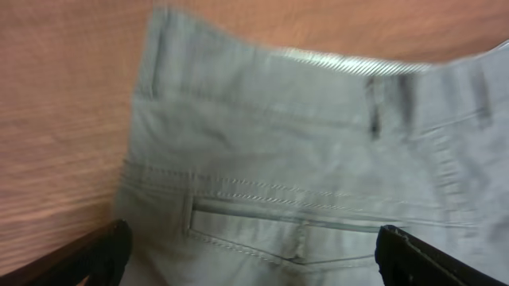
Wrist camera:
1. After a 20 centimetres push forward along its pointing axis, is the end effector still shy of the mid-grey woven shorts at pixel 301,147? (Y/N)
N
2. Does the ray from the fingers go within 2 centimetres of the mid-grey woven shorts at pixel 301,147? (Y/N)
N
